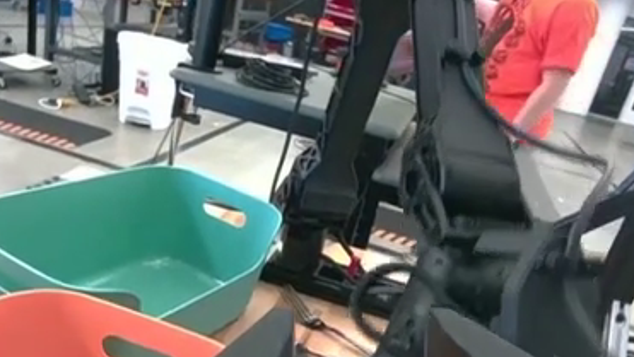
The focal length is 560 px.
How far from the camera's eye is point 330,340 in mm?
598

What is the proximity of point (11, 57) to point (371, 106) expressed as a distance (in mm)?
4866

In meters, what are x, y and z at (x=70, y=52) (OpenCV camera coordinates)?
(-2.145, -1.089, 4.908)

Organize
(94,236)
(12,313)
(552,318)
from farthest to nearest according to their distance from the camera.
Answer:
(94,236) > (12,313) > (552,318)

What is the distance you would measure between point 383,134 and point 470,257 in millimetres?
702

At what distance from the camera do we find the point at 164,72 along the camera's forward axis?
4053 millimetres

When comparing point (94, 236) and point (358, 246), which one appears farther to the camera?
point (358, 246)

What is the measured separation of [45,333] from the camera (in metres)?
0.374

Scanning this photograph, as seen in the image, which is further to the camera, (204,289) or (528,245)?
(204,289)

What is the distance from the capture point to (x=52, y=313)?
37.4 centimetres

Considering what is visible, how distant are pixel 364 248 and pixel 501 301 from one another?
0.546 metres

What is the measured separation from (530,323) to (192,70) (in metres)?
0.979

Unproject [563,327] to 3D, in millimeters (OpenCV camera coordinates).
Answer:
(127, 77, 280)

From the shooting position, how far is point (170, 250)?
665 mm

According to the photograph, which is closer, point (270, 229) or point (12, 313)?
point (12, 313)

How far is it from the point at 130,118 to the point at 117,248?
12.465ft

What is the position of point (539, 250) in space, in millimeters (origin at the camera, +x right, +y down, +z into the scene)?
(116, 38, 287)

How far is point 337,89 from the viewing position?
1.943 ft

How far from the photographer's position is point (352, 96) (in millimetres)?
590

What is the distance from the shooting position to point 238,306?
56.6cm

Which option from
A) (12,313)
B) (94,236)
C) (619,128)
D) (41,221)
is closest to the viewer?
(12,313)

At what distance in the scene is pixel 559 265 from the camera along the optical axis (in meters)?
0.289

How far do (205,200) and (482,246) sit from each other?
40.8 cm
